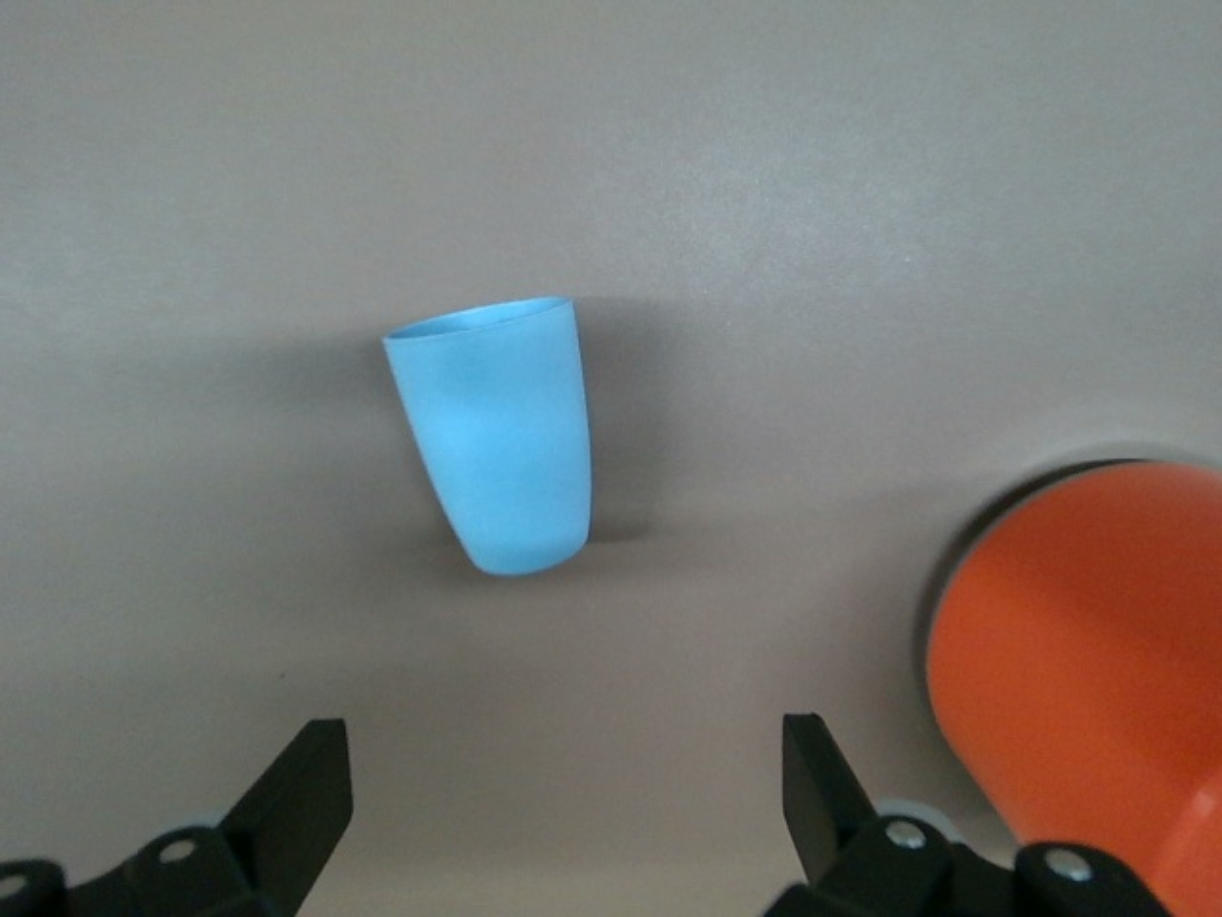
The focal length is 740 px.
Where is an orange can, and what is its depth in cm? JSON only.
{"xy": [1075, 658], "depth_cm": 25.4}
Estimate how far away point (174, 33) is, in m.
0.306
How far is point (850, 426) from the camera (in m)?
0.338
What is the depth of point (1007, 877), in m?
0.101
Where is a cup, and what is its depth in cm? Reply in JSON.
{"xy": [489, 383], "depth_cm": 27.4}
